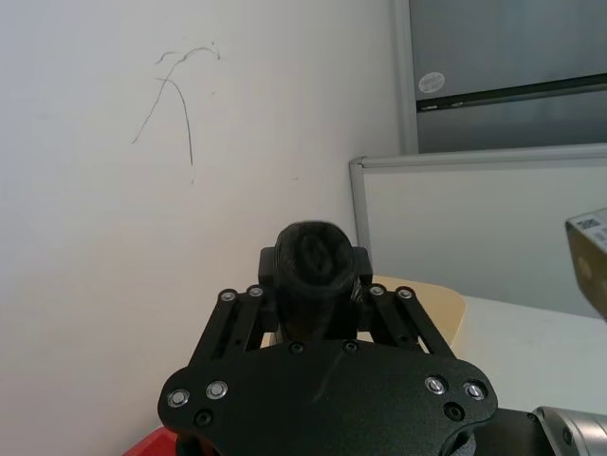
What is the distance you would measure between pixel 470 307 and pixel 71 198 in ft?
2.369

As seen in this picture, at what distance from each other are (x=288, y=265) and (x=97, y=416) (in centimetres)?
38.4

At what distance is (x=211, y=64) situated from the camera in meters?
0.443

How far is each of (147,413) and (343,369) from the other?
435 mm

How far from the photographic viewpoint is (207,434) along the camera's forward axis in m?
0.106

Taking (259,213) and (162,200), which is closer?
(162,200)

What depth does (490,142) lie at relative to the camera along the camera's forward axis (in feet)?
3.144

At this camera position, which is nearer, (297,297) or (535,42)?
(297,297)

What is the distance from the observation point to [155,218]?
420 millimetres

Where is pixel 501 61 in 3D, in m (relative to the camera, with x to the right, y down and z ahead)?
(0.475, -0.401, 0.883)

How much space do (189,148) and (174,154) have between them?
0.068 feet

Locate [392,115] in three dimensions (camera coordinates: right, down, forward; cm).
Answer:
(22.4, -28.3, 93.0)

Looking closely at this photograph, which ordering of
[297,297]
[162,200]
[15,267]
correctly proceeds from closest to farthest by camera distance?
1. [297,297]
2. [15,267]
3. [162,200]

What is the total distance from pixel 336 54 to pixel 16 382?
0.649 meters

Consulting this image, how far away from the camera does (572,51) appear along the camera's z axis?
0.819m

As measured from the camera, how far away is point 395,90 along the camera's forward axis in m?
0.929

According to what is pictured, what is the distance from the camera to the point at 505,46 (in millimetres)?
869

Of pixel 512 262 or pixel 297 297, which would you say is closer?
pixel 297 297

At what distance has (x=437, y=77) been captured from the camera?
96.0 centimetres

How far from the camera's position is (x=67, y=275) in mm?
363

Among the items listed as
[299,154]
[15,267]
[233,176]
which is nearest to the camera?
[15,267]

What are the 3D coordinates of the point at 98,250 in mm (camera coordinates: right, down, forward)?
(-209, 22, 379)

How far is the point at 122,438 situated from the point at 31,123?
36.0 cm
